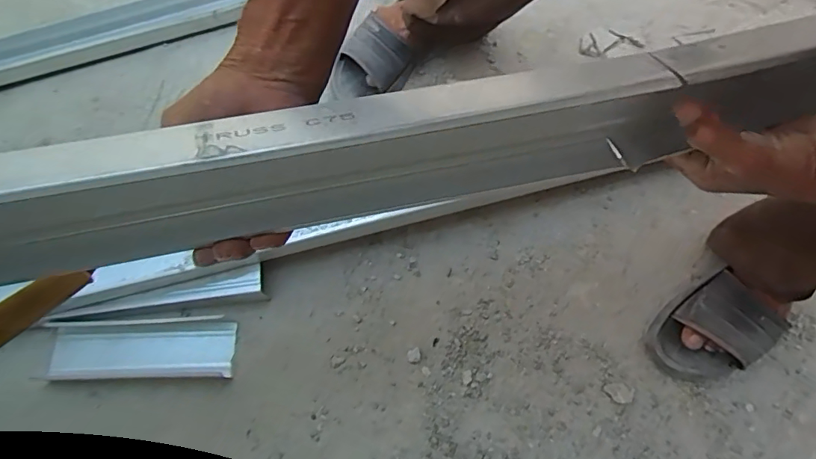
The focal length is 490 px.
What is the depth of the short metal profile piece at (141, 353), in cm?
66.7
